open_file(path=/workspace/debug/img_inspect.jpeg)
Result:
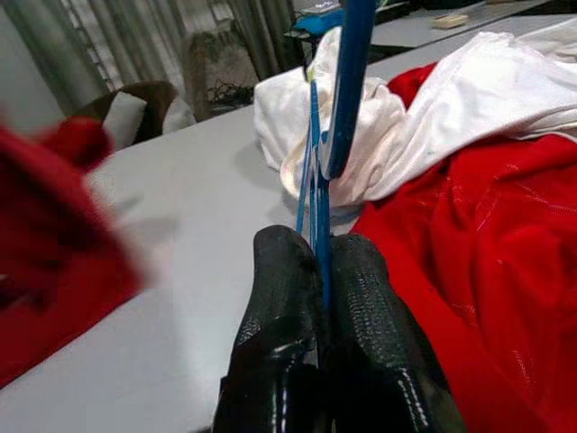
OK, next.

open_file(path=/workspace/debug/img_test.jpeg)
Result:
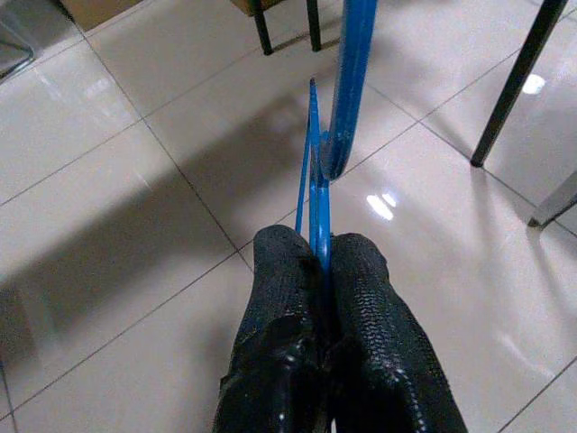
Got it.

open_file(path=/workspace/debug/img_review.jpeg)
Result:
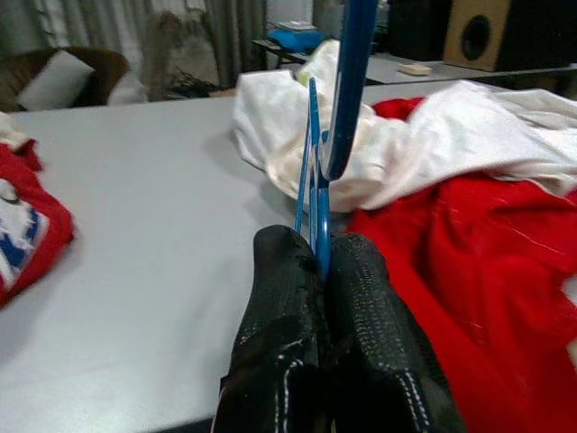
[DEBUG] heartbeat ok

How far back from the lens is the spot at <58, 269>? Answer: Approximately 0.267 metres.
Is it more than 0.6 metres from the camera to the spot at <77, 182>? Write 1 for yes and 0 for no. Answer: 0
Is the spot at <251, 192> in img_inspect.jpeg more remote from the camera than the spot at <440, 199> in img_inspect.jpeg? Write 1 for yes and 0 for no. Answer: 1
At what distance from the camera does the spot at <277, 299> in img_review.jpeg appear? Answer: Approximately 0.066 metres.
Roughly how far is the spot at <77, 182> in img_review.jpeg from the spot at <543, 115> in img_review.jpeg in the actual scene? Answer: Approximately 0.554 metres.
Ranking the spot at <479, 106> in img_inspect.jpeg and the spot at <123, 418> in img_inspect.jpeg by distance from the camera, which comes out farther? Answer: The spot at <479, 106> in img_inspect.jpeg.
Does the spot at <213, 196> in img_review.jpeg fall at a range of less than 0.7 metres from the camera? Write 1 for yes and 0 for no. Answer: 1
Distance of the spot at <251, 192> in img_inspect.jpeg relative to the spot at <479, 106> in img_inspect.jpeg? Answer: Approximately 0.245 metres.
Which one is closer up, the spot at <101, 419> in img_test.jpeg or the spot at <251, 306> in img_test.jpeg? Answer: The spot at <251, 306> in img_test.jpeg.
